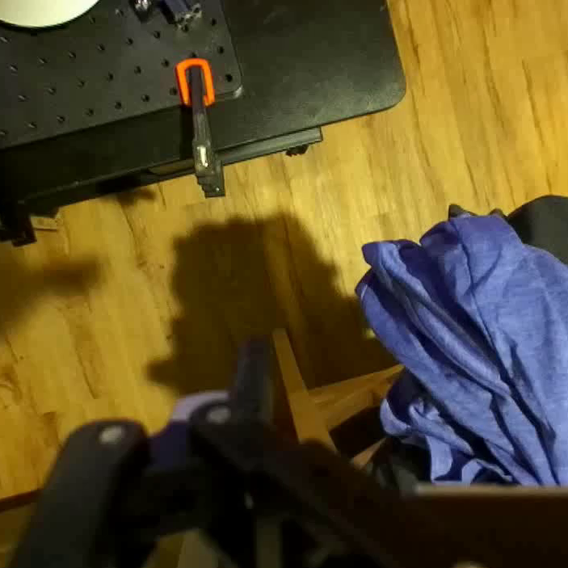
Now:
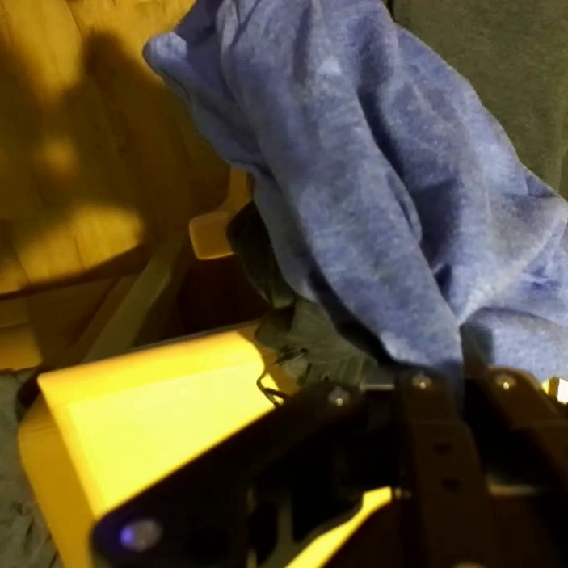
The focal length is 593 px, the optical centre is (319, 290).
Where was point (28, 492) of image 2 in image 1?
out of view
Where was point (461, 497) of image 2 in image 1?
on the gripper
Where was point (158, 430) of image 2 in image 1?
out of view
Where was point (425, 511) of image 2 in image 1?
on the gripper
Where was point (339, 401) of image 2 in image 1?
on the gripper
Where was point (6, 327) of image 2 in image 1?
hidden
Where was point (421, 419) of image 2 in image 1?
on the gripper
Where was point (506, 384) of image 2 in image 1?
on the gripper
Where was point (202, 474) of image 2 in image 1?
on the gripper
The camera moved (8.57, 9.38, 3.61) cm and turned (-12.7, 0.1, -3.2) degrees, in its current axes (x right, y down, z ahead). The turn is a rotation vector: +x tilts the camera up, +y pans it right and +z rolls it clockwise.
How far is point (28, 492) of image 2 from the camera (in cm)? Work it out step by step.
Match in image 1: out of view, so can't triangulate
Depth by eye ≈ 83.6 cm
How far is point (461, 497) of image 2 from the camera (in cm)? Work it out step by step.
Match in image 1: it moves with the camera, so can't triangulate
Depth by eye ≈ 8.5 cm
